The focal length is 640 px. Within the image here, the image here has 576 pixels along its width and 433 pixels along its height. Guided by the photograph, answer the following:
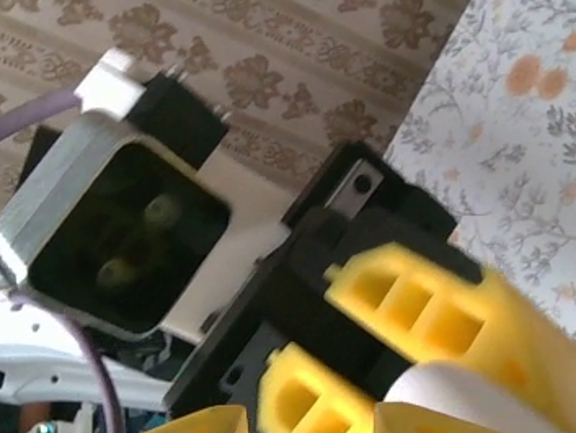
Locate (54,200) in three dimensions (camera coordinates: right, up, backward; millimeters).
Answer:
(-50, 4, -139)

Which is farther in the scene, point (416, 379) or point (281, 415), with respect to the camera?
point (281, 415)

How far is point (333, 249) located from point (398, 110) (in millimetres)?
668

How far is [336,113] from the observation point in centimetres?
78.3

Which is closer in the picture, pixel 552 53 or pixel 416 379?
pixel 416 379

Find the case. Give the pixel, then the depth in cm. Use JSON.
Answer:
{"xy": [480, 389], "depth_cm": 11.1}

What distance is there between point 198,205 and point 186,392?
0.173ft

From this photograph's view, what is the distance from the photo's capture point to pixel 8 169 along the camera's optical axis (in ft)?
2.347

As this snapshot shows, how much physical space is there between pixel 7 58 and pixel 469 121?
0.477 m

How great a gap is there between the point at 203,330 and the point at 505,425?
0.103m

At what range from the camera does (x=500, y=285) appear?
131 mm

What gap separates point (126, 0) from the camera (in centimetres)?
66.3

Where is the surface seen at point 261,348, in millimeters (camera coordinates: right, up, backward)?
(-6, -33, -161)

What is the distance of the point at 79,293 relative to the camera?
5.63 inches

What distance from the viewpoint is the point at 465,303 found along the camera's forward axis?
5.27 inches

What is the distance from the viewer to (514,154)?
54.6 centimetres

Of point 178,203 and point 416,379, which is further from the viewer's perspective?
point 178,203

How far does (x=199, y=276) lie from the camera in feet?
0.600
